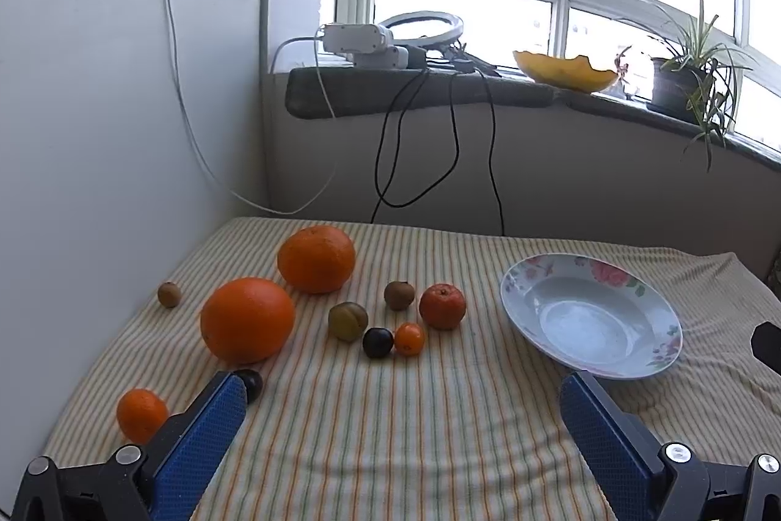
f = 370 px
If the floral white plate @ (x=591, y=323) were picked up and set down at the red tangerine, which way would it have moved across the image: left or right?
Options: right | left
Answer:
left
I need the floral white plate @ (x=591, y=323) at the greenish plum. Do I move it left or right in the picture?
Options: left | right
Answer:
left
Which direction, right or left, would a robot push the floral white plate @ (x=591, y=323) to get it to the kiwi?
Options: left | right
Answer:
left
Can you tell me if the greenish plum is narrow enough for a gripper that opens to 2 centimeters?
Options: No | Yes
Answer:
No
